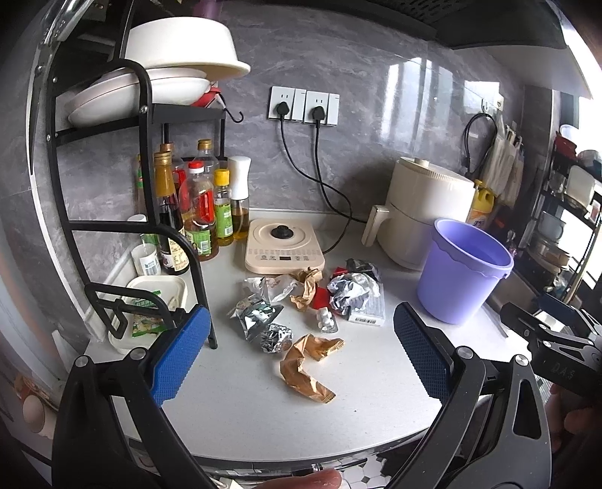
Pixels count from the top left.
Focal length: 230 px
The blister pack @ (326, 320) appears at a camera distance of 356 mm.
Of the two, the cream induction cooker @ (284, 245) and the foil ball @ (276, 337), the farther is the cream induction cooker.
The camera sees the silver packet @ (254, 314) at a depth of 330 mm.
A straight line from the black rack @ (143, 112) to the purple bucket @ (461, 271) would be 480 mm long.
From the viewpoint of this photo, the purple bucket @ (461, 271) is 325 mm away.
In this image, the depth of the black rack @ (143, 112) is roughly 146 mm.
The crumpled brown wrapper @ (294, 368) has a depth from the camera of 273 mm.
